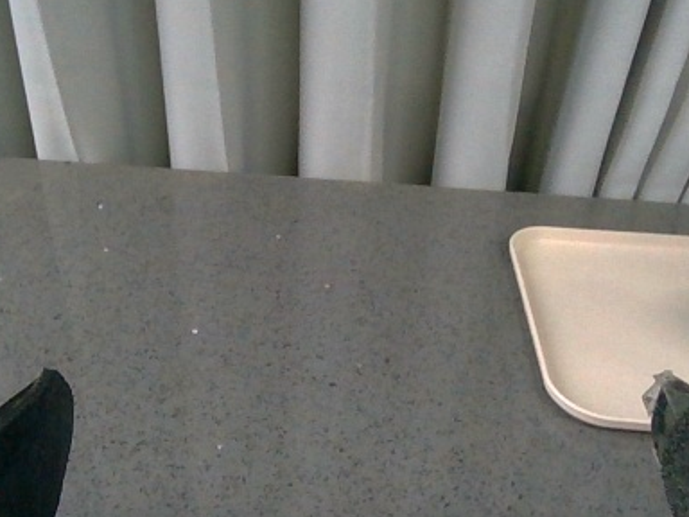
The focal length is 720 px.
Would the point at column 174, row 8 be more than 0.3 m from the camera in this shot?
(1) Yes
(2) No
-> 1
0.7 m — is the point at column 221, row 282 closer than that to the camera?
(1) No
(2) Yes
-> 2
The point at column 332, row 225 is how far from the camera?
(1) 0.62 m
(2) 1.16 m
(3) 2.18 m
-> 1
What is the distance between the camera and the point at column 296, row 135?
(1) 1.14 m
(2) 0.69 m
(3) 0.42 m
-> 2
